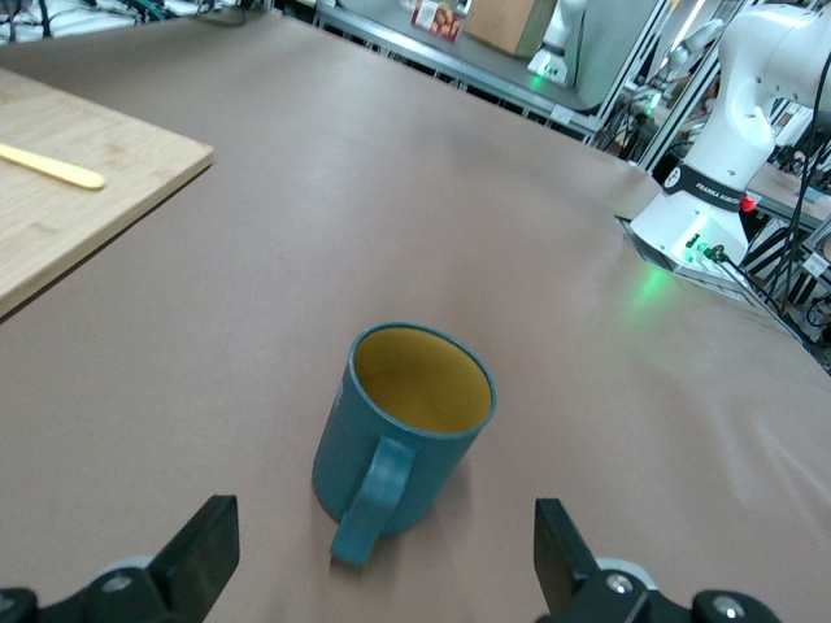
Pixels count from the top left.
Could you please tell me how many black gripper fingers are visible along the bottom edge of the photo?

Two

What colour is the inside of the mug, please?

The inside of the mug is yellow.

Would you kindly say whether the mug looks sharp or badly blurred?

The mug looks reasonably sharp.

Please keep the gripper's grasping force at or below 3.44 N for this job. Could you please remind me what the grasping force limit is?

3.44 N

offset fingertips→the cup @ (405, 435), gripper frame, all three axes
[cm] Number only. Count left and down and forward as positive.

[-0.4, -0.5, +6.0]

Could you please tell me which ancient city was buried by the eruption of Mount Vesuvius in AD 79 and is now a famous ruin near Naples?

Pompeii

